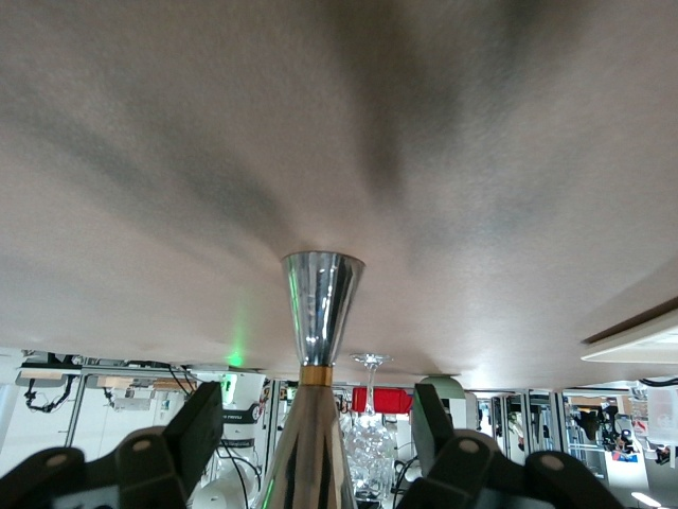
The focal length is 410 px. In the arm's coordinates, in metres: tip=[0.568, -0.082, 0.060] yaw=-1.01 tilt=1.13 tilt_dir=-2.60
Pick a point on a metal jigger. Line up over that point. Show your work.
Metal jigger: pixel (321, 306)
Going straight down, the gripper lands at: (316, 414)
Offset right in the picture ≈ 0.000 m
Offset up in the picture ≈ -0.006 m (as if seen from straight overhead; perspective puts the point's pixel above the landing spot)
Picture right, in the arm's axes = (cos(yaw), sin(yaw)) = (cos(-1.01), sin(-1.01)) = (0.532, -0.847)
Picture up, in the arm's axes = (-sin(yaw), cos(yaw)) = (0.847, 0.532)
Move = offset right × picture right + offset up × picture up = 0.000 × (0.532, -0.847) + (-0.006) × (0.847, 0.532) = (-0.005, -0.003) m
Goal = tip + move = (0.568, -0.082) + (-0.005, -0.003) = (0.563, -0.085) m
Distance to move = √((-0.005)² + (-0.003)²) = 0.006 m
Lined up before moving (within 0.02 m)? 0.006 < 0.02, so yes
